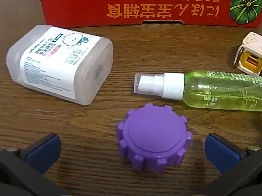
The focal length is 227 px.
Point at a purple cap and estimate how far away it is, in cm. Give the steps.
Position in the image: (154, 143)
Edge pixels: (117, 133), (190, 143)
Apparent size = sqrt((190 - 117)^2 + (143 - 133)^2) = 74 px
Actual size ≈ 5.2 cm
Distance = focal length * actual size / apparent size = 227 * 5.2 / 74 = 16.0 cm
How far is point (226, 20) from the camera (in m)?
0.306
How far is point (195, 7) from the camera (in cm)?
28.9
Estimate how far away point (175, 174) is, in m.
0.149
